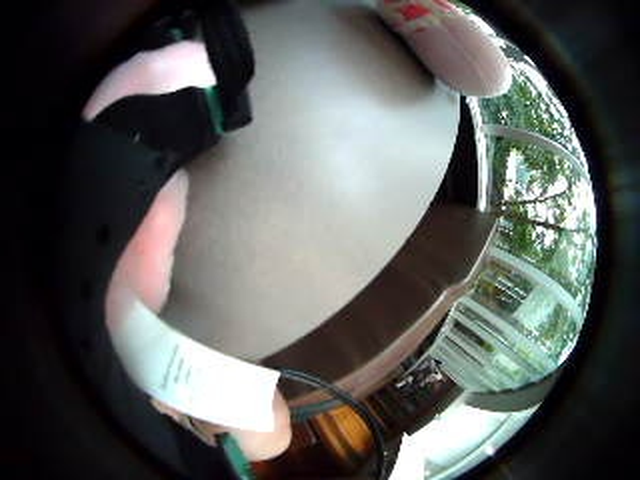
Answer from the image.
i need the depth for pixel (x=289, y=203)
~2.8 inches
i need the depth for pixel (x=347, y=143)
~3.0 inches
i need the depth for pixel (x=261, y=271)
~3.0 inches
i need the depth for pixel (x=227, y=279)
~2.7 inches
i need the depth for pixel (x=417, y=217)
~4.2 inches
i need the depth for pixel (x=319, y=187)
~3.0 inches
